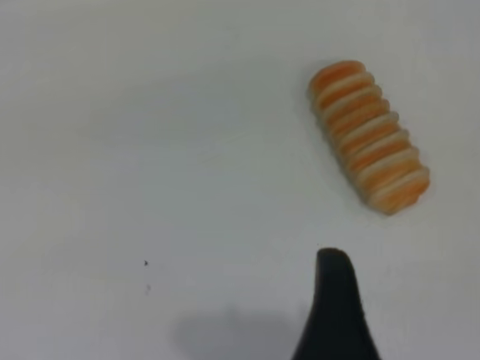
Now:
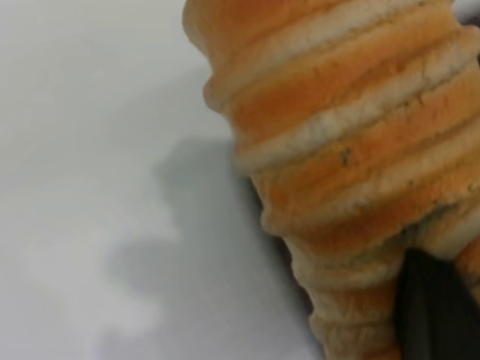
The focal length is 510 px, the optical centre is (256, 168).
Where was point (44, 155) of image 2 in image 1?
[304, 27]
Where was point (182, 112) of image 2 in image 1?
[395, 18]
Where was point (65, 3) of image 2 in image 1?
out of view
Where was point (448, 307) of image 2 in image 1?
on the gripper
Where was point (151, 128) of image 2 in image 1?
[373, 24]
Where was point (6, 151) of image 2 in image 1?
[282, 20]
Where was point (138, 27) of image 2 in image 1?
out of view
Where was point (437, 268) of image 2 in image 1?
on the gripper
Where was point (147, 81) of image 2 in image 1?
out of view
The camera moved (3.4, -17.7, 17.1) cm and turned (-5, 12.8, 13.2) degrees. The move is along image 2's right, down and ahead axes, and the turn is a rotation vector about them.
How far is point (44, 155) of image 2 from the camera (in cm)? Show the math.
Match in image 1: (304, 27)
Lens distortion: small
With the camera's turn undone = (304, 27) rotated by (5, -12.8, -13.2) degrees = (150, -18)
Shift in y = -18 - 155 = -173 px
Pixels from centre = -18 - 168 = -186 px
Depth = (focal length × move down - pixels from centre × move ahead) / shift = (510 × (-17.7) - (-186) × 17.1) / (-173) = (-9027 - (-3180.6)) / (-173) = -5846.4 / (-173) = 33.8 cm
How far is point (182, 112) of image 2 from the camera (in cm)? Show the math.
Match in image 1: (395, 18)
Lens distortion: small
With the camera's turn undone = (395, 18) rotated by (5, -12.8, -13.2) degrees = (238, -42)
Shift in y = -42 - 112 = -154 px
Pixels from centre = -42 - 168 = -210 px
Depth = (focal length × move down - pixels from centre × move ahead) / shift = (510 × (-17.7) - (-210) × 17.1) / (-154) = (-9027 - (-3591)) / (-154) = -5436 / (-154) = 35.3 cm
